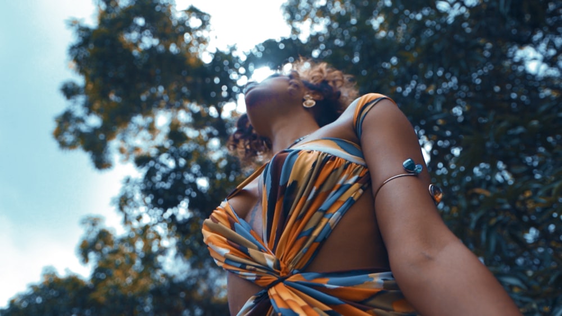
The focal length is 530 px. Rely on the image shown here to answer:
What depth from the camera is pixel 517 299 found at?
337 cm

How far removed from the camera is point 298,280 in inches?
42.7

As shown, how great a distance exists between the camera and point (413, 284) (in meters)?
0.94

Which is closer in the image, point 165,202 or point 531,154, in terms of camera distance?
point 531,154

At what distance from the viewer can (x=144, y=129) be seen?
979 centimetres

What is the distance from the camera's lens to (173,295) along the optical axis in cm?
907

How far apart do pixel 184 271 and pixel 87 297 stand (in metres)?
1.92

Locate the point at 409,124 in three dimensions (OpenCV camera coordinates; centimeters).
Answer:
(31, -8, 125)

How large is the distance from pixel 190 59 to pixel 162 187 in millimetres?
2371

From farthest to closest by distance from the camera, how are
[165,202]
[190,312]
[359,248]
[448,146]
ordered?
1. [190,312]
2. [165,202]
3. [448,146]
4. [359,248]

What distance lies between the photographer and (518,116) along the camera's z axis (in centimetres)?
422

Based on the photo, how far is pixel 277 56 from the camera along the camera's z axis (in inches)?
225

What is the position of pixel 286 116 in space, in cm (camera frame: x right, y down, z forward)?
(2, -14, 176)

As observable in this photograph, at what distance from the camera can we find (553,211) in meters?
3.03

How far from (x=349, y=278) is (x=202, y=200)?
5.07m

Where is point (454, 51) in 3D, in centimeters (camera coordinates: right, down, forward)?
(147, -91, 447)

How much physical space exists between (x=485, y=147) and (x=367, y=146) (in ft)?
9.84

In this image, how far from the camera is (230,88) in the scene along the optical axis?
20.2 ft

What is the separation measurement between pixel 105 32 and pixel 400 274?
8013 millimetres

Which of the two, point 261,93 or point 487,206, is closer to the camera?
point 261,93

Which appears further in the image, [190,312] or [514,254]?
[190,312]

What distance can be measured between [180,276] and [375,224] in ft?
29.3

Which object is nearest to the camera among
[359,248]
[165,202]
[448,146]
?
[359,248]
